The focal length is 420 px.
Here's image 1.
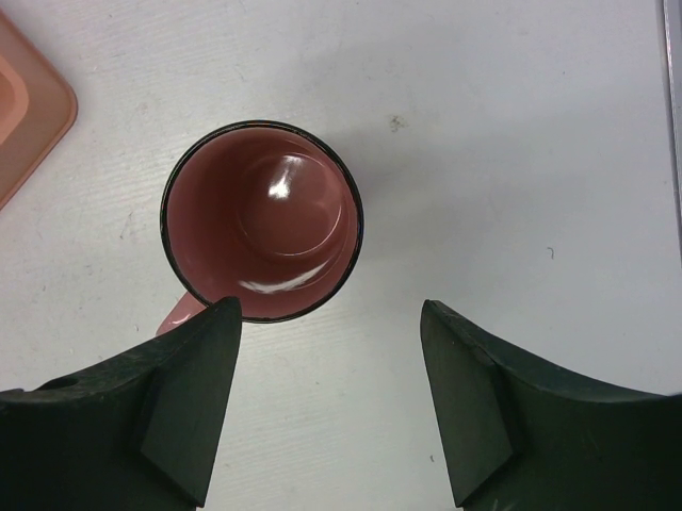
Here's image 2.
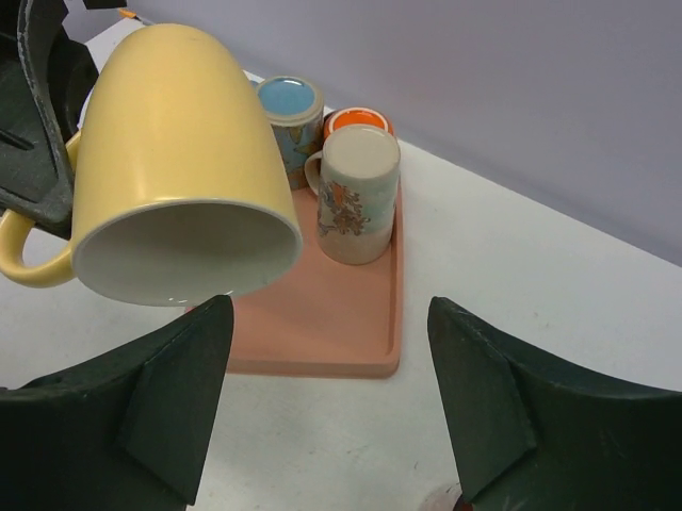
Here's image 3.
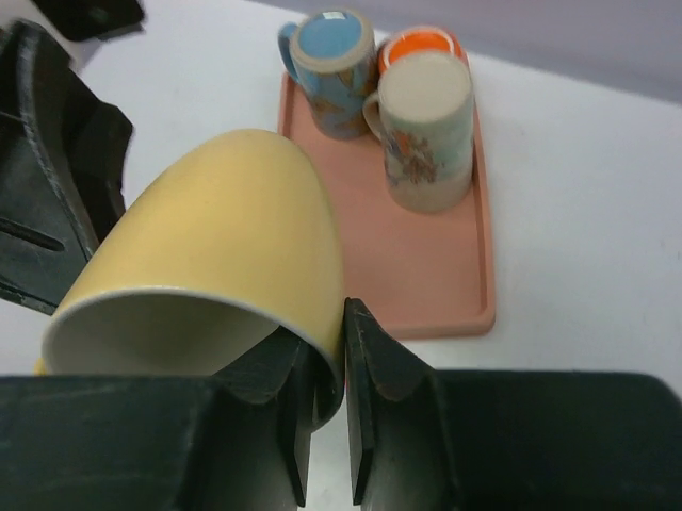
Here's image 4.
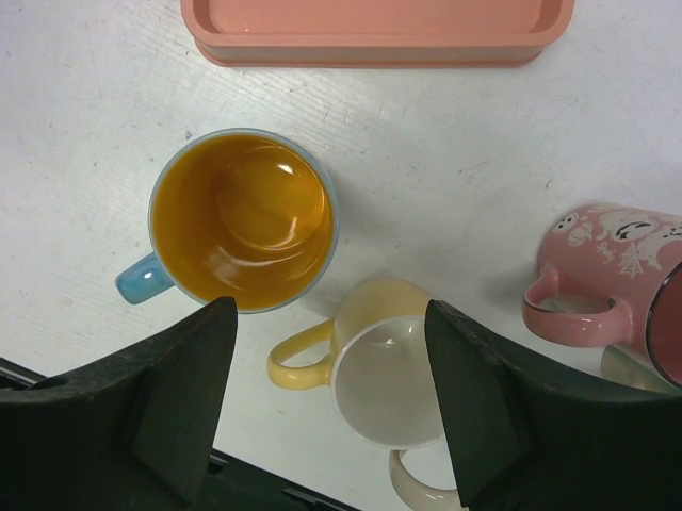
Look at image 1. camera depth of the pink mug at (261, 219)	29 cm
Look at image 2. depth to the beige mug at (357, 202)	40 cm
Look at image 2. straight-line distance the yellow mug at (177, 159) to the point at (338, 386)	35 cm
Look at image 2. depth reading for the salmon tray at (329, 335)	45 cm
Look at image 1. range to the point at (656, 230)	30 cm
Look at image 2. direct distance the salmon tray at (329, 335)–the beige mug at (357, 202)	15 cm
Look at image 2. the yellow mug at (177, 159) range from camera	13 cm
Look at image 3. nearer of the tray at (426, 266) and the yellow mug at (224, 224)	The yellow mug
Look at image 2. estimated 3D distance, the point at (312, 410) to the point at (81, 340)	26 cm
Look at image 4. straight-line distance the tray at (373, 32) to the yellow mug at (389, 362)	22 cm
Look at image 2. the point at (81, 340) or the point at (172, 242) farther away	The point at (81, 340)
